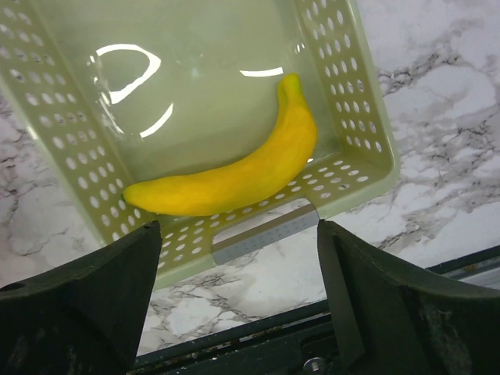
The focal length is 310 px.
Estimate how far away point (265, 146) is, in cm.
22.5
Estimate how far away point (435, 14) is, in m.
0.262
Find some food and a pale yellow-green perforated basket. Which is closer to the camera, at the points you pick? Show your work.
Food: pixel (240, 183), depth: about 21.4 cm
Pale yellow-green perforated basket: pixel (130, 91), depth: about 25.7 cm
Depths: 21.4 < 25.7
Answer: food
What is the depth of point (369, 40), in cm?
26.4
